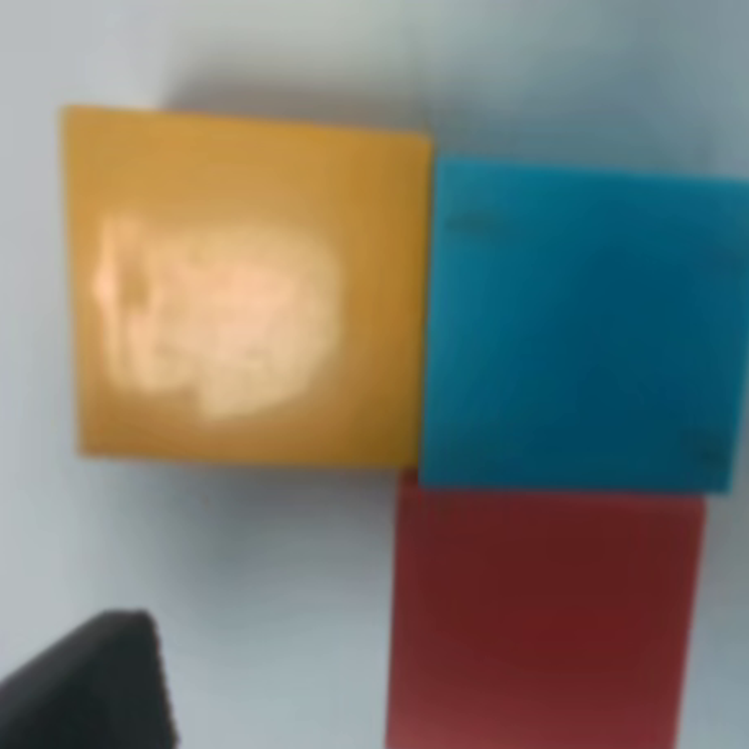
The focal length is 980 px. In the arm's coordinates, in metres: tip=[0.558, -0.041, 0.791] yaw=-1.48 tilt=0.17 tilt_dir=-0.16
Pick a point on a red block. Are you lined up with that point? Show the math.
Red block: pixel (540, 623)
Going straight down, the gripper lands at: (548, 599)
Offset right in the image ≈ -0.001 m
Offset up in the image ≈ -0.003 m
Image right, in the arm's axes = (cos(yaw), sin(yaw)) = (cos(-1.48), sin(-1.48)) = (0.091, -0.996)
Image up, in the arm's axes = (-sin(yaw), cos(yaw)) = (0.996, 0.091)
Move = offset right × image right + offset up × image up = -0.001 × (0.091, -0.996) + (-0.003) × (0.996, 0.091) = (-0.003, 0.001) m
New position = tip + move = (0.558, -0.041) + (-0.003, 0.001) = (0.555, -0.040) m
Distance to move = √((-0.003)² + 0.001²) = 0.003 m
Lined up (within 0.02 m)? 0.003 < 0.02, so yes
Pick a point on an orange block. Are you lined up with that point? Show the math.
Orange block: pixel (246, 287)
Going straight down, the gripper lands at: (548, 599)
Offset right in the image ≈ -0.037 m
Offset up in the image ≈ 0.044 m
Image right, in the arm's axes = (cos(yaw), sin(yaw)) = (cos(-1.48), sin(-1.48)) = (0.091, -0.996)
Image up, in the arm's axes = (-sin(yaw), cos(yaw)) = (0.996, 0.091)
Move = offset right × image right + offset up × image up = -0.037 × (0.091, -0.996) + 0.044 × (0.996, 0.091) = (0.040, 0.041) m
New position = tip + move = (0.558, -0.041) + (0.040, 0.041) = (0.598, 0.000) m
Distance to move = √(0.040² + 0.041²) = 0.057 m
Lined up (within 0.02 m)? 0.057 ≥ 0.02, so no
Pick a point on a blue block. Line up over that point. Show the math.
Blue block: pixel (589, 328)
Going straight down, the gripper lands at: (548, 599)
Offset right in the image ≈ 0.005 m
Offset up in the image ≈ 0.039 m
Image right, in the arm's axes = (cos(yaw), sin(yaw)) = (cos(-1.48), sin(-1.48)) = (0.091, -0.996)
Image up, in the arm's axes = (-sin(yaw), cos(yaw)) = (0.996, 0.091)
Move = offset right × image right + offset up × image up = 0.005 × (0.091, -0.996) + 0.039 × (0.996, 0.091) = (0.039, -0.001) m
New position = tip + move = (0.558, -0.041) + (0.039, -0.001) = (0.597, -0.042) m
Distance to move = √(0.039² + (-0.001)²) = 0.039 m
Lined up already (within 0.02 m)? 0.039 ≥ 0.02, so no
